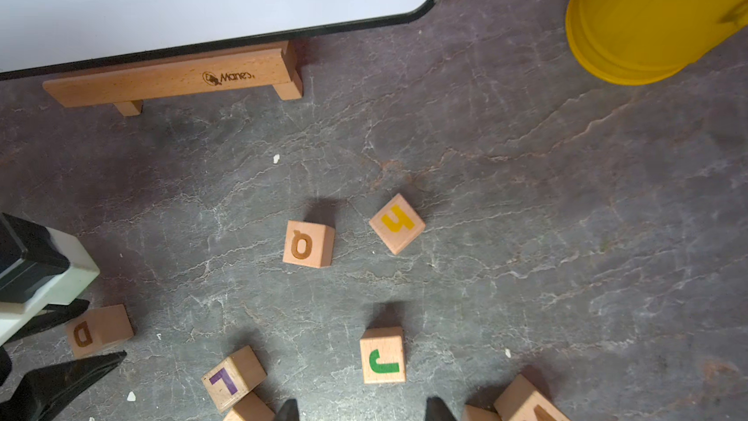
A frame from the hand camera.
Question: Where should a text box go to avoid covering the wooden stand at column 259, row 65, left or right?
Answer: right

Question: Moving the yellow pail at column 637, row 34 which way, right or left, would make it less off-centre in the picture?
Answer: left

